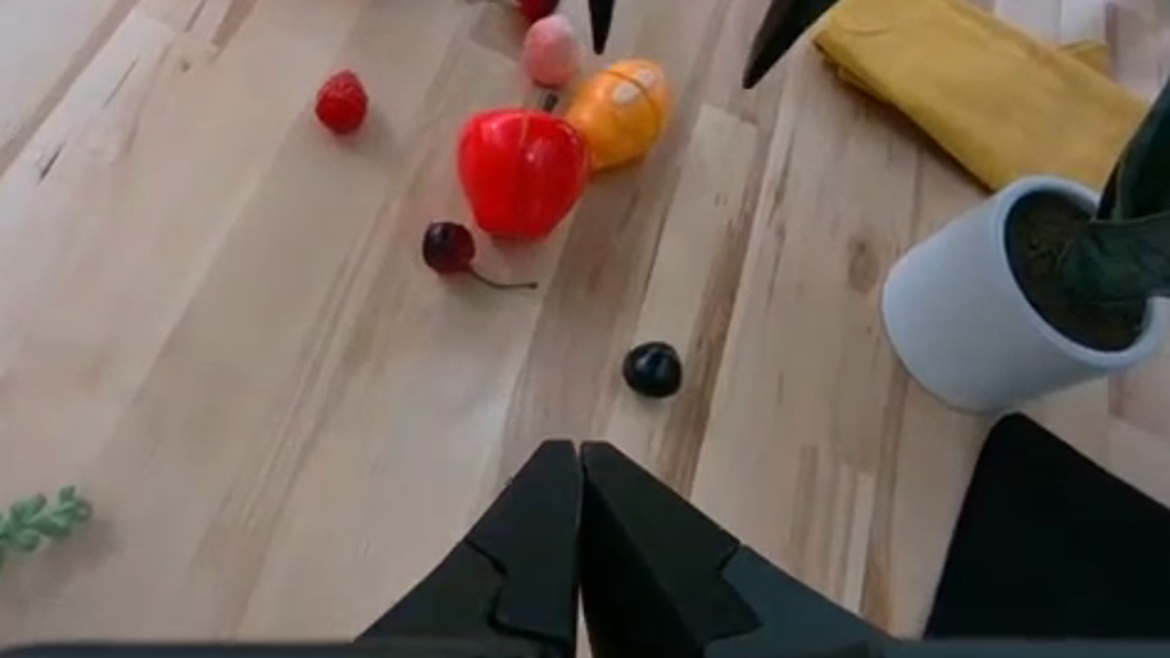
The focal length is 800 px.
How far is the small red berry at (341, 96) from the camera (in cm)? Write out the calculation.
Real span ≈ 2.8 cm
Endpoints: (341, 70), (341, 134)
Span in the image = 134 − 70 = 64 px
Distance = focal length × real span / span in the image = 800 × 2.8 / 64 = 35.0 cm
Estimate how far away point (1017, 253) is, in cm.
35.4
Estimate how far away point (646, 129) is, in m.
0.383
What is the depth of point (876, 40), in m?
0.459
